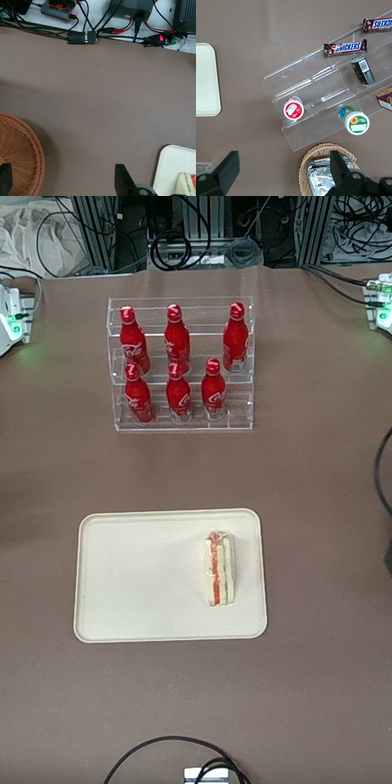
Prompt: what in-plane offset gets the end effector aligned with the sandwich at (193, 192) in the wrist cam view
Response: right by 0.305m / down by 0.197m

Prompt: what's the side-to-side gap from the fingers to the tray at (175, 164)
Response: right by 0.285m

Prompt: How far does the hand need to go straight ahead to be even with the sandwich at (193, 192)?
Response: 0.244m

